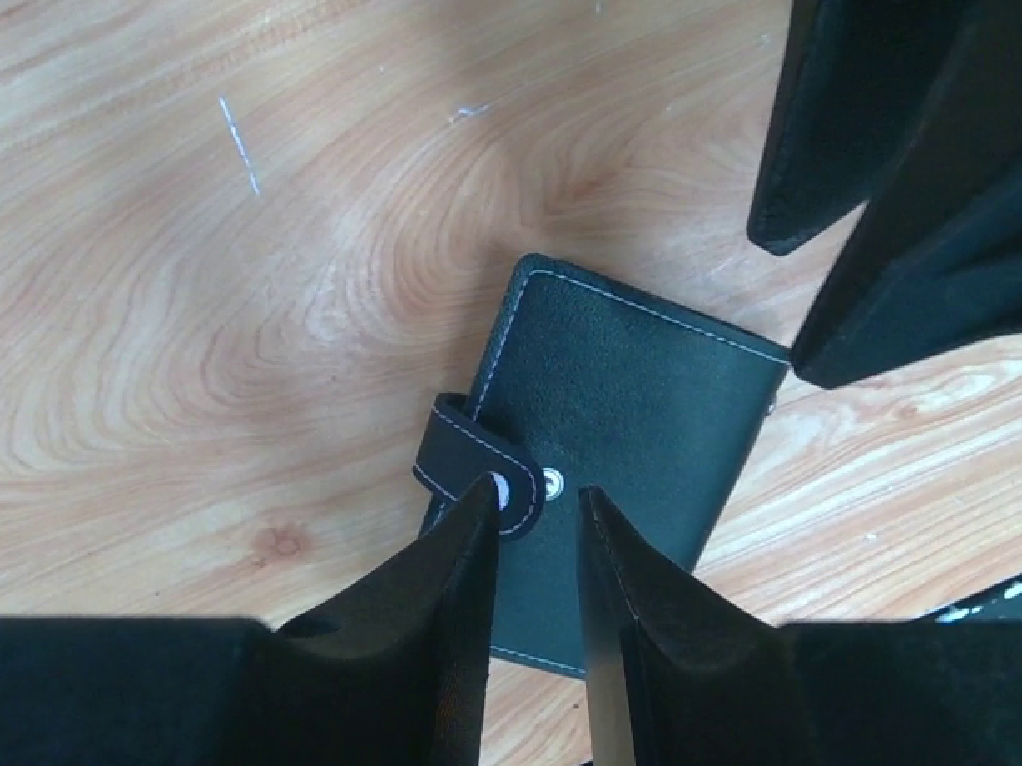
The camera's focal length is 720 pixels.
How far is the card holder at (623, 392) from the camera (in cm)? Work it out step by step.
Actual span ≈ 8.1 cm
Edges: (435, 402), (708, 533)
Span in the image = √((708 - 435)² + (533 - 402)²) = 303 px
Depth = focal length × actual span / span in the image = 720 × 8.1 / 303 = 19.2 cm
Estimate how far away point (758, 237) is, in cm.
13.5
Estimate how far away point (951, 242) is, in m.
0.086
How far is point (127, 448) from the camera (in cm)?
18.7
